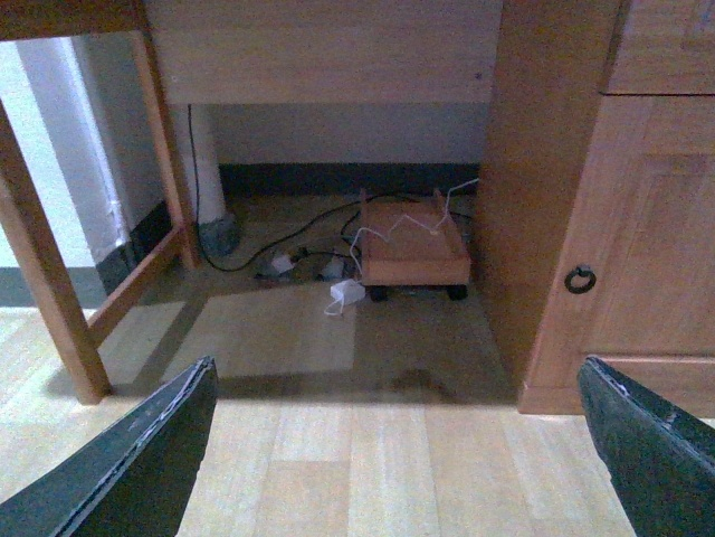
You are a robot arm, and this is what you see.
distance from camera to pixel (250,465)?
69.3 cm.
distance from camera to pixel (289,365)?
88.2 cm.
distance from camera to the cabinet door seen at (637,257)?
60.3 cm.
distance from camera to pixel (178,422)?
8.1 cm.
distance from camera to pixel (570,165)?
58.1 cm.
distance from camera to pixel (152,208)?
115.9 cm.
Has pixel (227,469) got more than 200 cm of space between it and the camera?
Nope.
